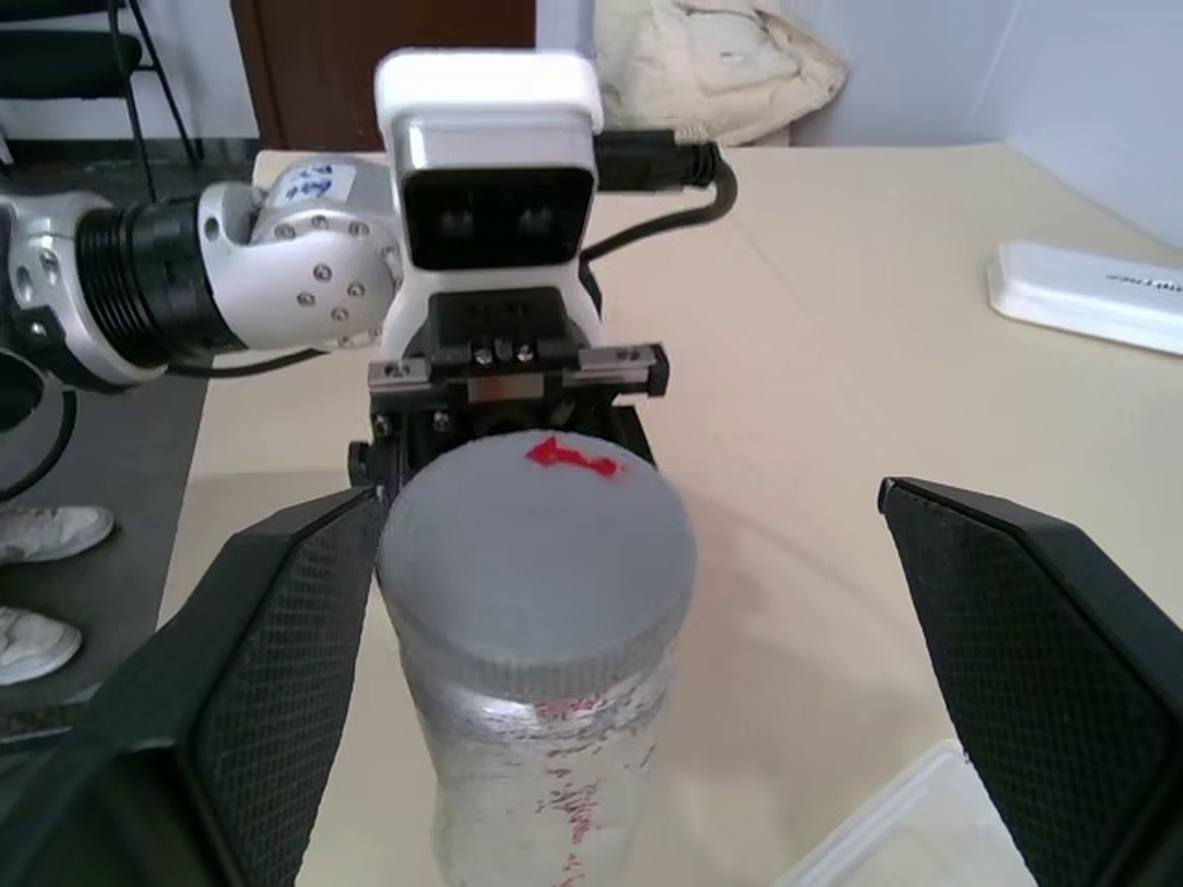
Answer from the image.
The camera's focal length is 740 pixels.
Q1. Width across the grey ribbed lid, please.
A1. Around 0.045 meters across.

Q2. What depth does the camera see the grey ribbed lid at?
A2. Depth: 0.100 meters.

